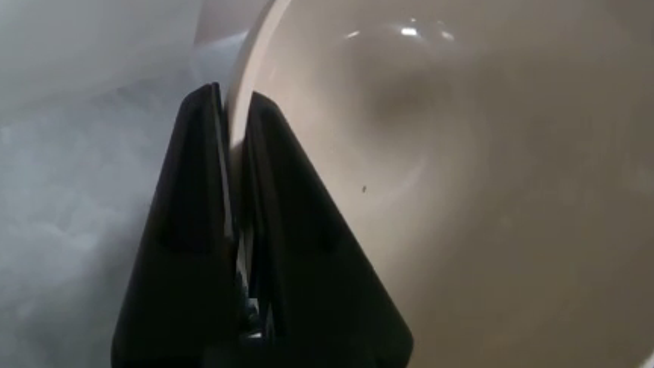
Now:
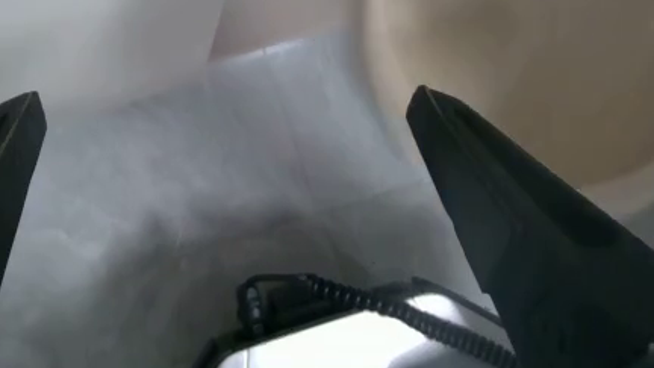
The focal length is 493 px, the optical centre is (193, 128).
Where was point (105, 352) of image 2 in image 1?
[102, 342]
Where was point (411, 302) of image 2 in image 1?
hidden
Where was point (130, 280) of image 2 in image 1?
[125, 270]
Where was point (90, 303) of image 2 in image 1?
[84, 295]
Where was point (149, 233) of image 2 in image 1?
[141, 222]
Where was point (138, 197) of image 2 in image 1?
[129, 186]
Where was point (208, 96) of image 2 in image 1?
[195, 80]
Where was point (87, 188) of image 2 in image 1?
[76, 179]
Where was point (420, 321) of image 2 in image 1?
hidden
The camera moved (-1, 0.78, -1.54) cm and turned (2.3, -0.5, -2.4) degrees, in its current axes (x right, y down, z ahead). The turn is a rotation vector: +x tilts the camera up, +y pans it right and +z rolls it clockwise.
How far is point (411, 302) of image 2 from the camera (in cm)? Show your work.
In image 1: hidden, so can't triangulate
Estimated depth ≈ 49.0 cm
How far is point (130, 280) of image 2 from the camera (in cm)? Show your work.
In image 1: (125, 270)
Lens distortion: small
Corrected for the turn = (125, 270) rotated by (-2.3, 0.5, 2.4) degrees = (122, 289)
Parallax in y = 289 - 280 = 9 px, too small to triangulate
Estimated depth ≈ 73.8 cm
